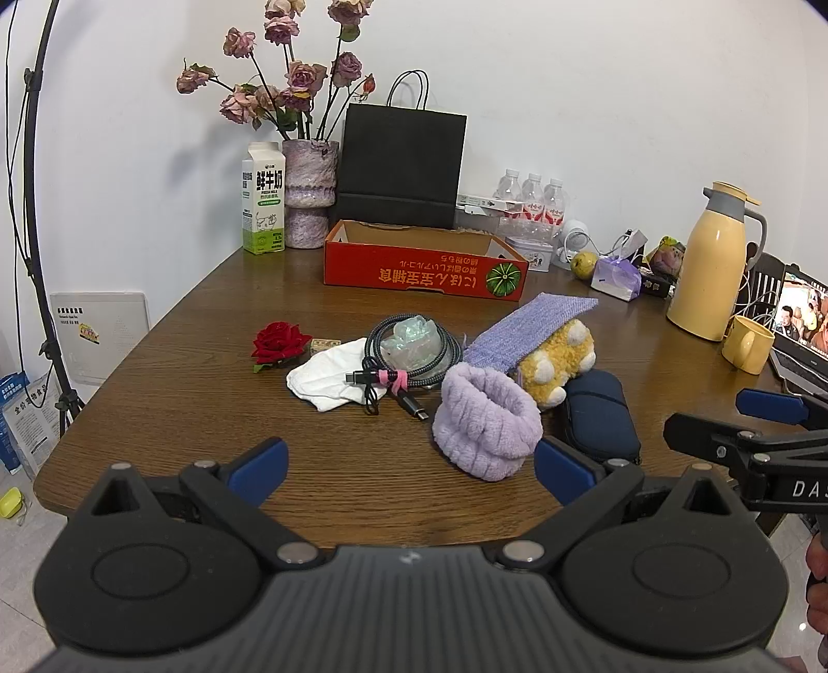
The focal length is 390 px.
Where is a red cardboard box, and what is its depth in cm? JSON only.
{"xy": [363, 255], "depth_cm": 58.2}
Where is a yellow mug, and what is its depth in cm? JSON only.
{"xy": [740, 353], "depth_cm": 48.9}
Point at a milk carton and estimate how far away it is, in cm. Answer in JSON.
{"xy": [263, 169], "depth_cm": 67.4}
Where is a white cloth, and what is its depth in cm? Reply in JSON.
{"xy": [317, 382], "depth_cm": 33.5}
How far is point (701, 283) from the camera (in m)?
0.59
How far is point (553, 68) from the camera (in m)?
0.76
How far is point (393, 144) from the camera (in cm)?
73.3
